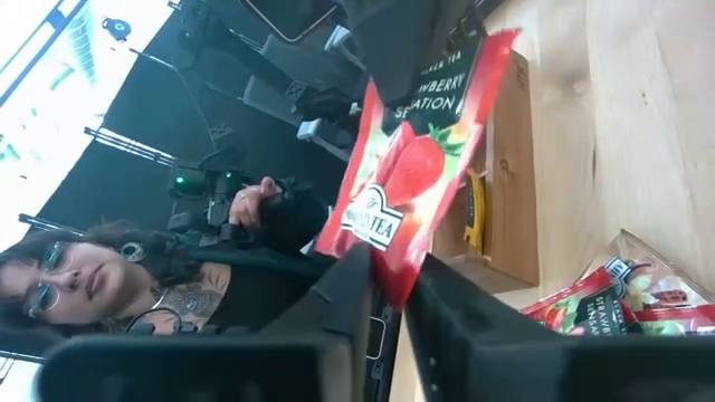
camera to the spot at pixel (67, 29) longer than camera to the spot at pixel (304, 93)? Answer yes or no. yes
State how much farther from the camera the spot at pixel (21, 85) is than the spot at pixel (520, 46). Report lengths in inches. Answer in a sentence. The gap is 43.2 in.
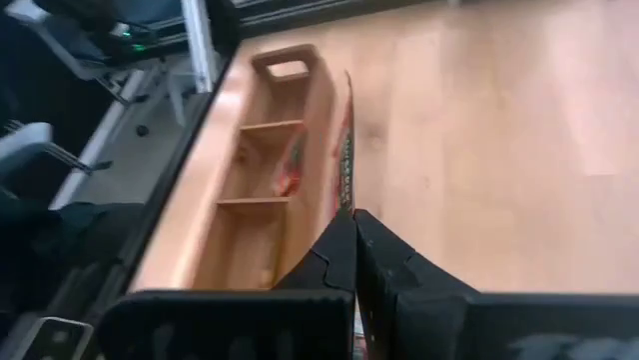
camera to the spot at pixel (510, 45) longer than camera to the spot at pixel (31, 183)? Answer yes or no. no
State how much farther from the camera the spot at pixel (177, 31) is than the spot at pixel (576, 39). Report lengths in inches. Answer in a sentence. The gap is 9.5 in.
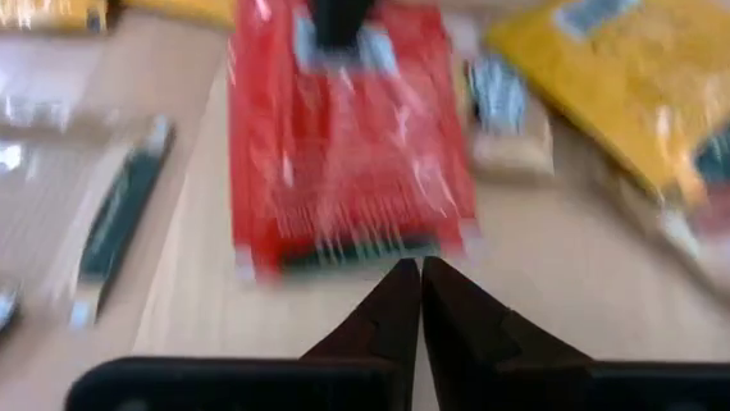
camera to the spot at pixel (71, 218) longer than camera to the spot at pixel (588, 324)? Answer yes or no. yes
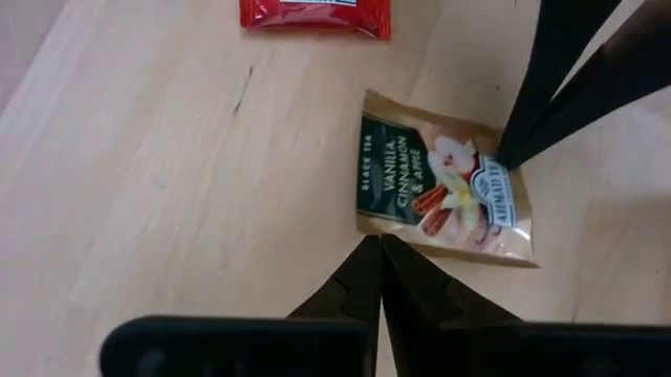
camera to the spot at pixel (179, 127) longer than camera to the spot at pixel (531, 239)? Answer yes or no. no
